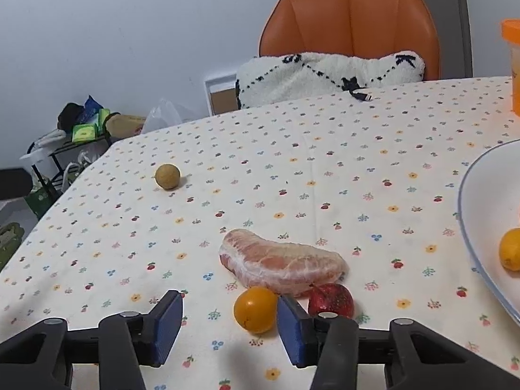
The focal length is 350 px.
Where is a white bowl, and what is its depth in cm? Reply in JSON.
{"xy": [496, 183], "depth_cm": 18.6}
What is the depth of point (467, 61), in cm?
133.5
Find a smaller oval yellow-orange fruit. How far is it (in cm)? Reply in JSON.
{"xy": [517, 244], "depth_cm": 14.3}
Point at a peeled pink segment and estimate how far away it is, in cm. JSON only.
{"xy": [282, 268], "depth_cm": 19.9}
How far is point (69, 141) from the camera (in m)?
1.78
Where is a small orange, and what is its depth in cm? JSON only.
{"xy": [254, 306], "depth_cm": 18.2}
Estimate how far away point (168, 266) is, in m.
0.26
